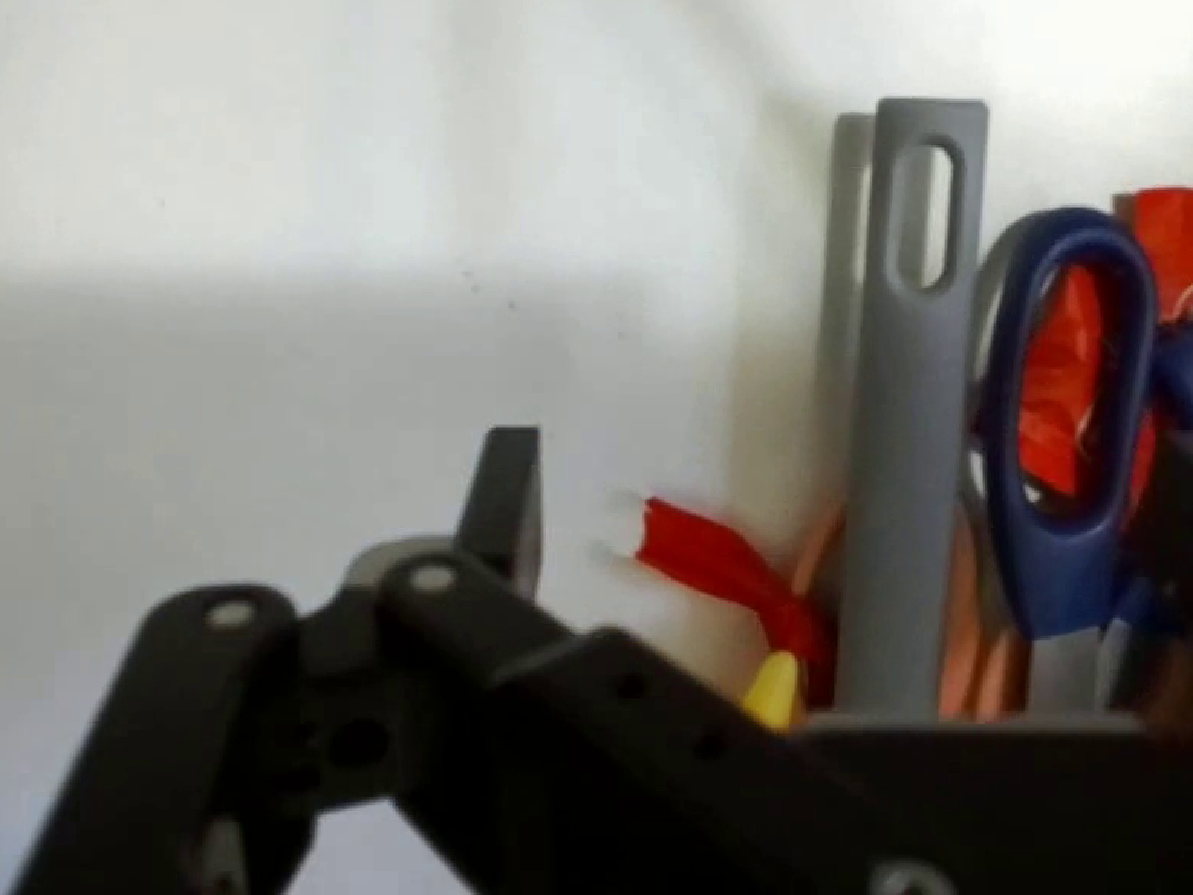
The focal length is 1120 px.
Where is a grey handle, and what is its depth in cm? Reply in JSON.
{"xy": [919, 334], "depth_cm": 20.3}
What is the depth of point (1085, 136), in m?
0.212
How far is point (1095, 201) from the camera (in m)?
0.214
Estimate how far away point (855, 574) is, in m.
0.211
